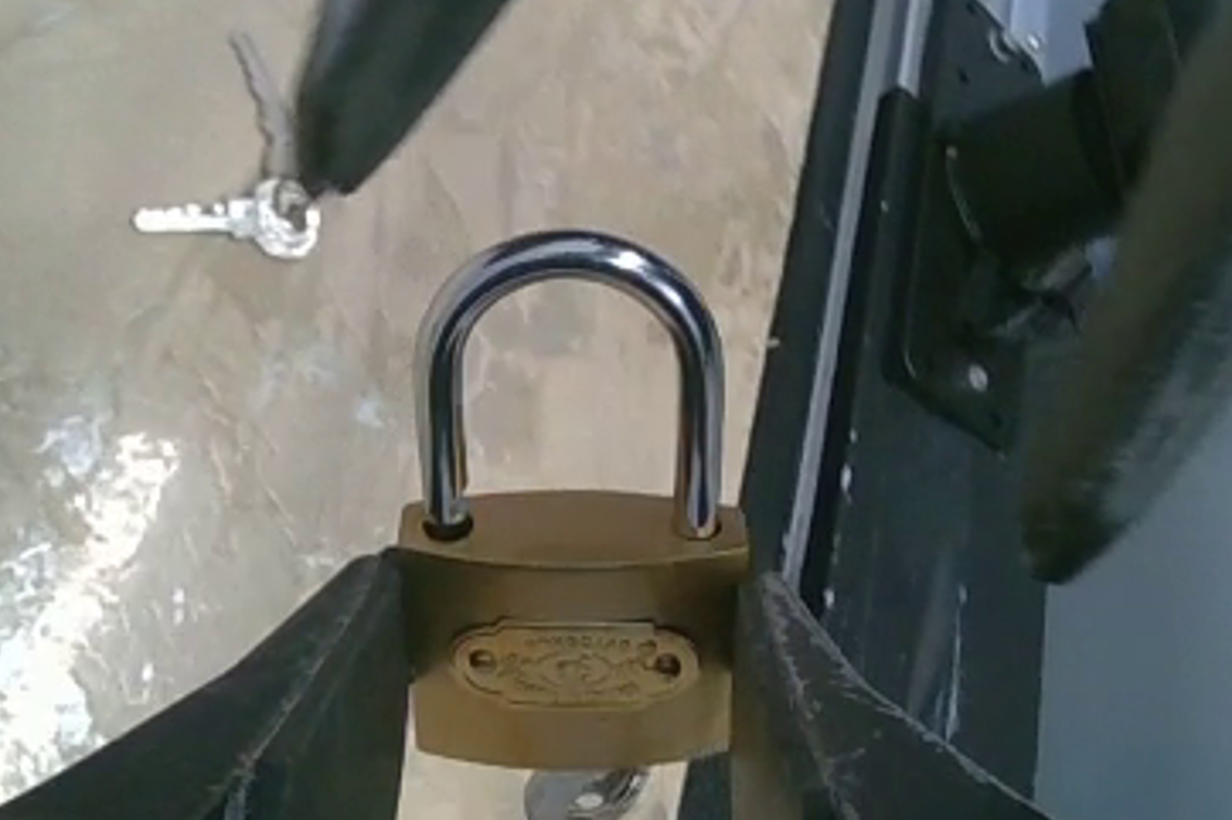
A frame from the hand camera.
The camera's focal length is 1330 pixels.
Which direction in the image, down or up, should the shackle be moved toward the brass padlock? Down.
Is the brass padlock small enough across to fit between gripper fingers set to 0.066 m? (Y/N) Y.
